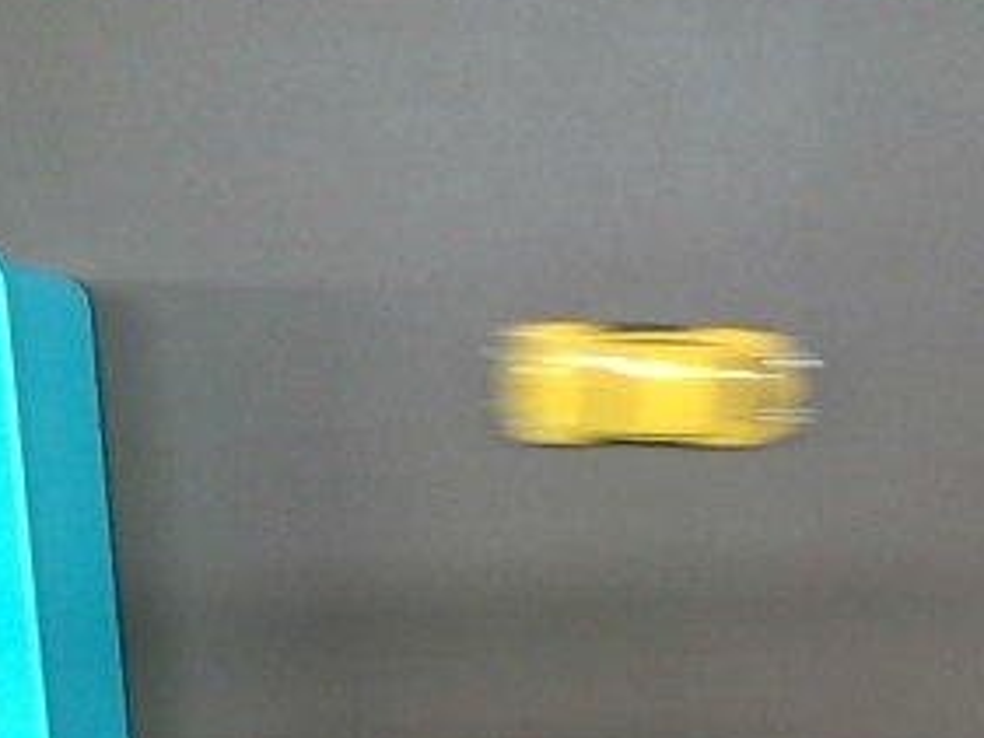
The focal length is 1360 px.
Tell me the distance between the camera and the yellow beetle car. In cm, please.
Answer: It's about 52.0 cm away.
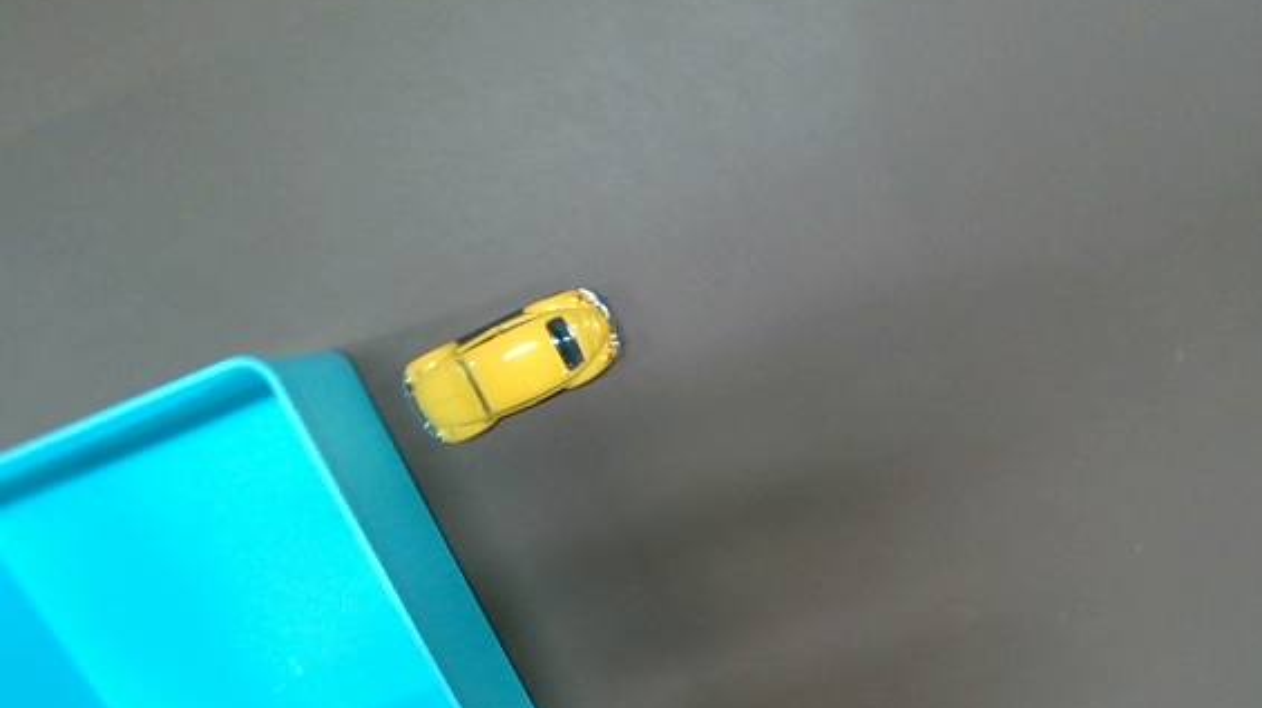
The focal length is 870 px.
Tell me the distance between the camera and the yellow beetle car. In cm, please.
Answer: It's about 41.2 cm away.
